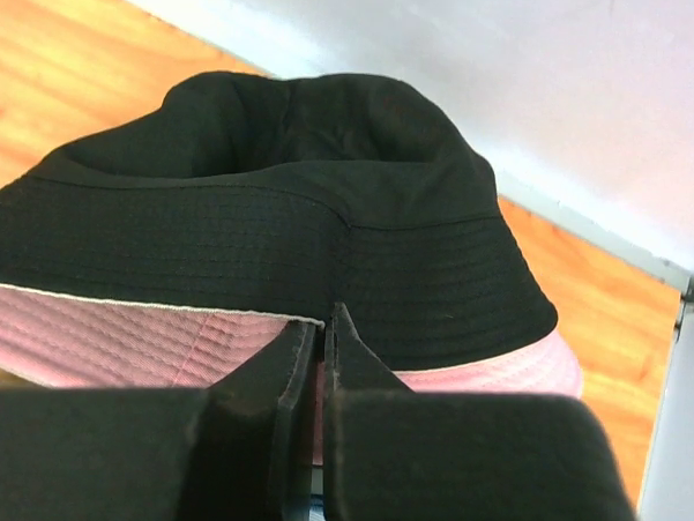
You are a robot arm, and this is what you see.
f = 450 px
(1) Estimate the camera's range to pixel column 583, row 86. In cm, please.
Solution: The depth is 26.1 centimetres.
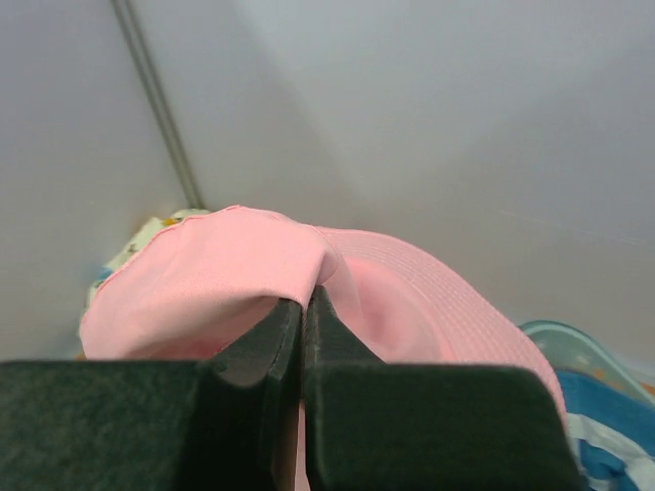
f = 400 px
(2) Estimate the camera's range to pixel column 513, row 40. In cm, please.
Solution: The depth is 45.4 centimetres.
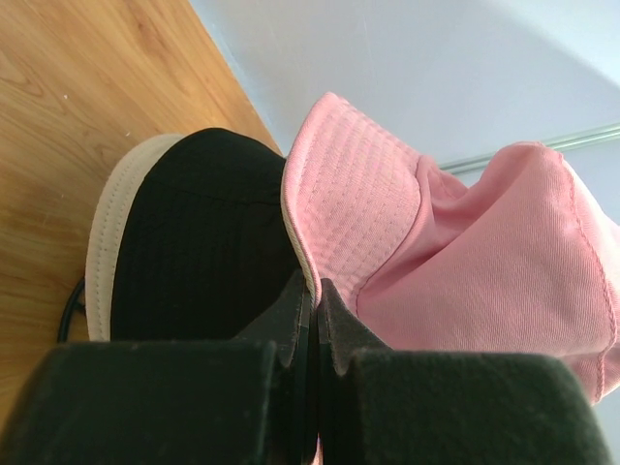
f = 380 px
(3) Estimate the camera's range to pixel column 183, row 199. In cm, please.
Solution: The depth is 18.6 centimetres.
